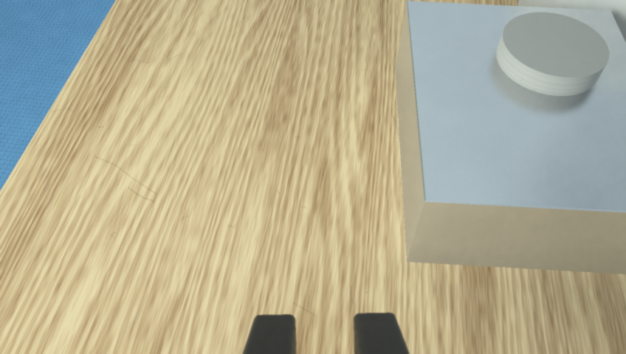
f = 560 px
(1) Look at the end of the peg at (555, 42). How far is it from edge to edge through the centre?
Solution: about 51 mm
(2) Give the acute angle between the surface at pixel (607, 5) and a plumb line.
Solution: about 1°
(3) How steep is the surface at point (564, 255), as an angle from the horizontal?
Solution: about 90°
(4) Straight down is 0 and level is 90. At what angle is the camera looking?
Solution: about 39°
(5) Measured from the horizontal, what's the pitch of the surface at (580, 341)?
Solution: about 0°
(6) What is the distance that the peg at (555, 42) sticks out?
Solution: about 12 mm
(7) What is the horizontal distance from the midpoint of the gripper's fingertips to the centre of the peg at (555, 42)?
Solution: about 201 mm
